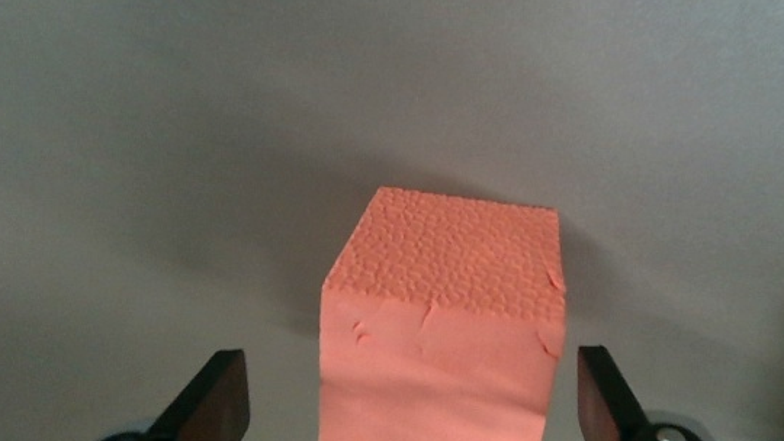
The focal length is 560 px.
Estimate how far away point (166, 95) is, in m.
0.185
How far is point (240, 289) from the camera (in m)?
0.209
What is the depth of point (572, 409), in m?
0.206
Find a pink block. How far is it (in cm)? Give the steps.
Pixel: (444, 311)
Edges: (322, 327), (558, 359)
Apparent span = √((558 − 322)² + (359 − 327)²) = 238 px
Real span ≈ 5.5 cm
Depth = focal length × real span / apparent span = 560 × 5.5 / 238 = 12.9 cm
